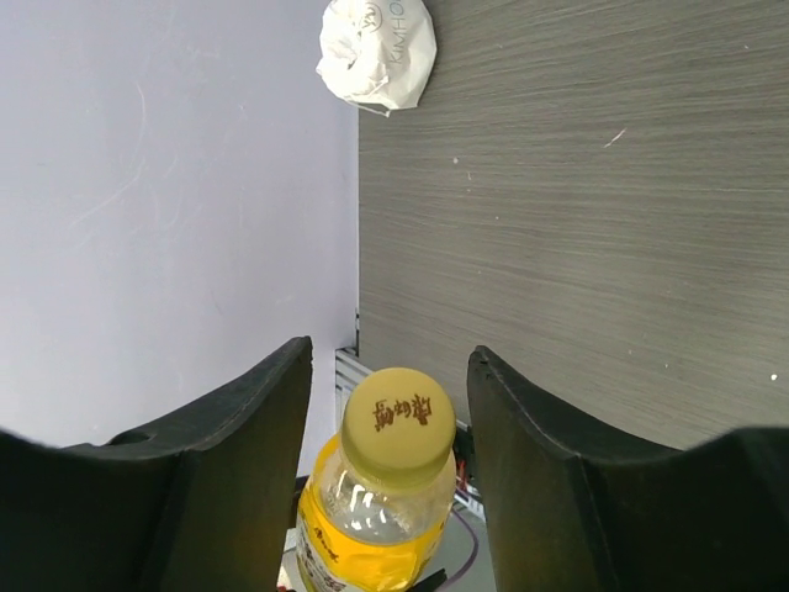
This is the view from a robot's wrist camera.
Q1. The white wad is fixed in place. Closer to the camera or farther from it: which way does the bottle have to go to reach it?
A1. Farther

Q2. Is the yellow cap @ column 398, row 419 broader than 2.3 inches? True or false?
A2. False

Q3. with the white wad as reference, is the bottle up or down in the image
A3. Down

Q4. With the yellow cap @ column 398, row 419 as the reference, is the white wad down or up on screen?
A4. Up

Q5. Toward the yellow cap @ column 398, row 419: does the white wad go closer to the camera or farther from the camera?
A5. Closer

